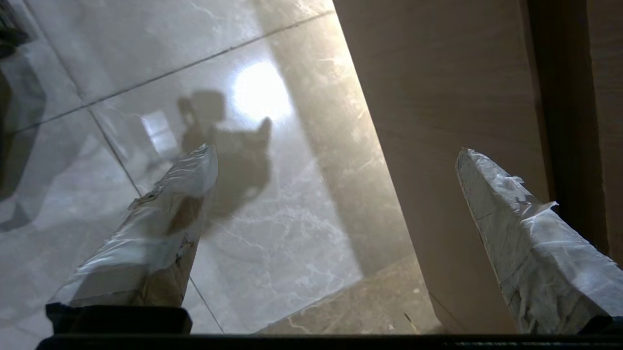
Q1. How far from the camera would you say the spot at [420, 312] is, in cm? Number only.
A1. 60.0

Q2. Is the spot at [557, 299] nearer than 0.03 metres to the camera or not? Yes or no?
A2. No.

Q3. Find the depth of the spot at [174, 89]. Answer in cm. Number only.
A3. 57.7

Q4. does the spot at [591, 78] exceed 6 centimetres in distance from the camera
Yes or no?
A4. Yes.

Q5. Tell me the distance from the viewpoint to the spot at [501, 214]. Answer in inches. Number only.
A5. 3.4

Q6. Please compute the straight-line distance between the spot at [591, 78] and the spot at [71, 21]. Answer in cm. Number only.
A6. 68.6

